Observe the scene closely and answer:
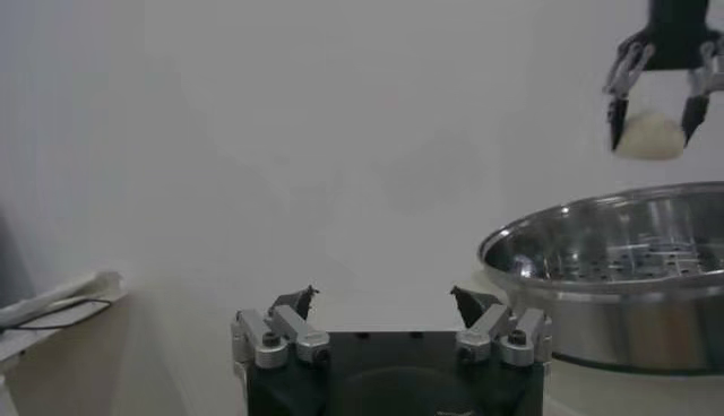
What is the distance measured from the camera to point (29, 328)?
1.894 feet

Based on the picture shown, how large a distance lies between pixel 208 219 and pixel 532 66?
0.651m

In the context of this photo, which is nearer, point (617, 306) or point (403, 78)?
point (617, 306)

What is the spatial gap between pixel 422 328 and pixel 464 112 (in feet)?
1.360

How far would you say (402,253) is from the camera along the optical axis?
0.699 metres

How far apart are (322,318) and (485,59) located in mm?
563

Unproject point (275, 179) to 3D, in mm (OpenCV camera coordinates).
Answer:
(-162, -55, 680)

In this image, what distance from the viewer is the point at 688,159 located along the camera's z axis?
2.165ft

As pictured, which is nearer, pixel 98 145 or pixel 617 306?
pixel 617 306

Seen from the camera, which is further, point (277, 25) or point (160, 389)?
point (160, 389)

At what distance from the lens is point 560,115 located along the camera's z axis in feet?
2.200

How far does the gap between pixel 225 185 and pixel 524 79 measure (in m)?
0.573

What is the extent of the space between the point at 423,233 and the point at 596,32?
18.43 inches

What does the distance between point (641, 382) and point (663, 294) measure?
74 mm

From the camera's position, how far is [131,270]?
2.347 ft

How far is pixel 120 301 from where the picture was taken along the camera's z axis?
0.722 m

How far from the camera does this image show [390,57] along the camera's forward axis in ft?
2.121

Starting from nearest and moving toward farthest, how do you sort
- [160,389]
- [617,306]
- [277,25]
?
[617,306] < [277,25] < [160,389]

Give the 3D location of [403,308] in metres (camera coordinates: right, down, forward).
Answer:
(0.076, 0.190, 0.717)

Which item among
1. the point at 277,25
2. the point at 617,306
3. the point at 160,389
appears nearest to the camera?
the point at 617,306

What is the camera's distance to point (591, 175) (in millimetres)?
688

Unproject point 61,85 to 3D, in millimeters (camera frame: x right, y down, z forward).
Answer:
(-562, -231, 684)

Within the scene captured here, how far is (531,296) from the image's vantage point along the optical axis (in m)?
0.327
